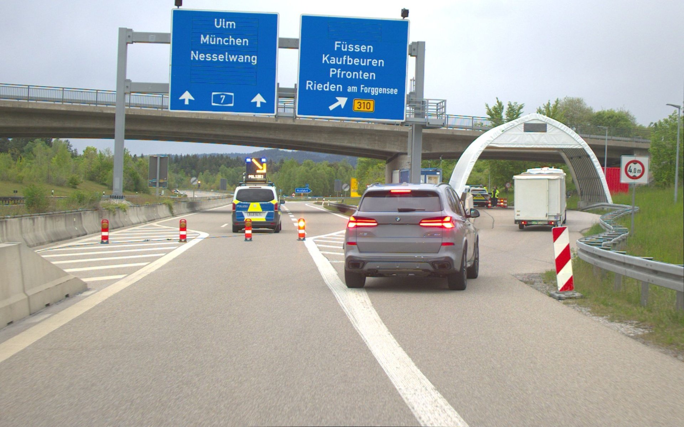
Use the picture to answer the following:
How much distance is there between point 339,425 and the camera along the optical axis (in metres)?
8.17

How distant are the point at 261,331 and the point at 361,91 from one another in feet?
153

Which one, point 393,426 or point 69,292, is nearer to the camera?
point 393,426

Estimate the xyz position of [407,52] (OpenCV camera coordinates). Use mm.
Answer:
(3314, -7669, 60147)

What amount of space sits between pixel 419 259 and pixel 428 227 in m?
0.51

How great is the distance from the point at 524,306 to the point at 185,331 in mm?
5823

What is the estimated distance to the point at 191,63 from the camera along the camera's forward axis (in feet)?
196

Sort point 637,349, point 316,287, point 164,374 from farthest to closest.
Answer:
point 316,287
point 637,349
point 164,374

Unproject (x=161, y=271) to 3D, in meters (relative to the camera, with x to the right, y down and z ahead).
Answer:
(-3.56, 1.24, 24.35)

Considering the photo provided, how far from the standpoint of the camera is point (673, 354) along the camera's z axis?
12.5 m

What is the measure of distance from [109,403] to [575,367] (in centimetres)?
440

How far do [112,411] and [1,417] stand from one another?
2.47 feet

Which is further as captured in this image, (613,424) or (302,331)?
(302,331)

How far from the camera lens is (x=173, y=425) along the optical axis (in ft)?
26.5

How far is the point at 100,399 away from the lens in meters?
9.12

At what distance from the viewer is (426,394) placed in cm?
947

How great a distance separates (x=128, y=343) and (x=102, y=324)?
1.89m

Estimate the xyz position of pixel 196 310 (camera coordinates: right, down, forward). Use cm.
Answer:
(-191, 134, 1623)

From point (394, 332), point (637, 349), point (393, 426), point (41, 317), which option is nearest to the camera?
point (393, 426)

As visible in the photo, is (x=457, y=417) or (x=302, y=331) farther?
(x=302, y=331)

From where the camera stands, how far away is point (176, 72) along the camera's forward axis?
196 ft

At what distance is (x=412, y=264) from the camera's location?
1877 cm

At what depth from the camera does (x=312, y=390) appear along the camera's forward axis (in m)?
9.66
